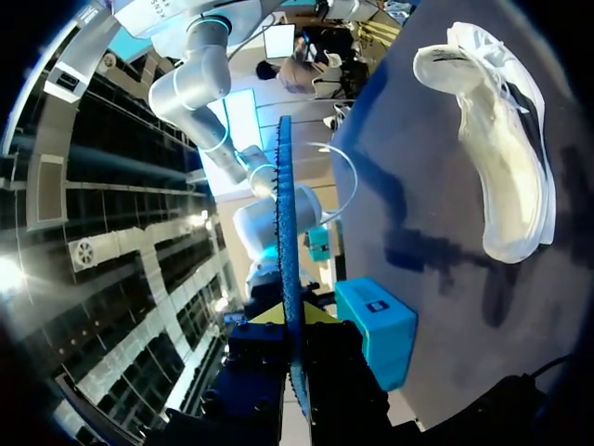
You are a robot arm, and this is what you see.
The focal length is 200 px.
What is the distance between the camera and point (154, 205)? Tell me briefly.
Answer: Roughly 4.34m.
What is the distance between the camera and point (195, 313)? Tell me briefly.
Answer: Roughly 5.33m.
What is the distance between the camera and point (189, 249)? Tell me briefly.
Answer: Roughly 5.61m.
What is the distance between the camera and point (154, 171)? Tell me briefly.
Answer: Roughly 4.31m.
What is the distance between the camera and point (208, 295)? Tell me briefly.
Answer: Roughly 6.17m.
